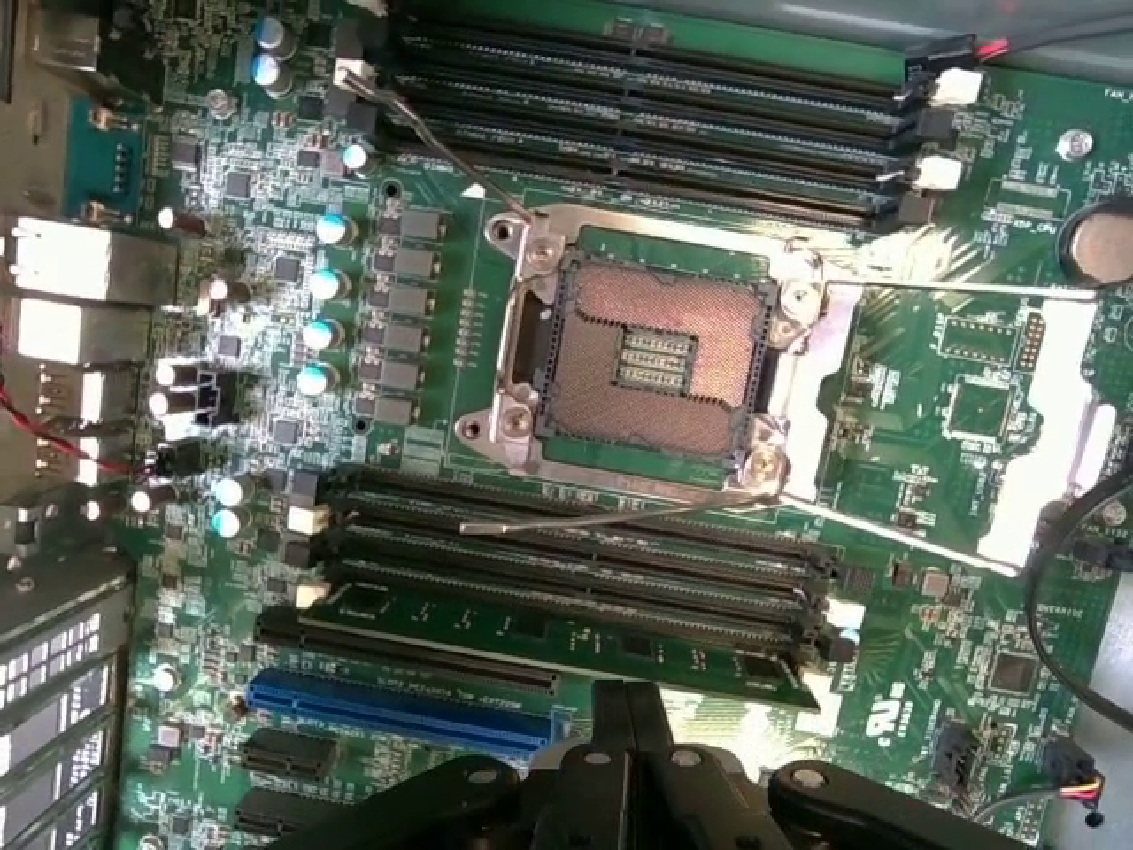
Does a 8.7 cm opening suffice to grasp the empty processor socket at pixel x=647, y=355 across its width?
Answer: Yes
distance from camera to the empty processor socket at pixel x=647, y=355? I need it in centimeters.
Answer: 19.6 cm
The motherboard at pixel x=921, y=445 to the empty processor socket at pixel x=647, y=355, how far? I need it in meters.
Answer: 0.082 m
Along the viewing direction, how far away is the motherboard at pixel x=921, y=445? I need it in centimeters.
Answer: 19.7 cm
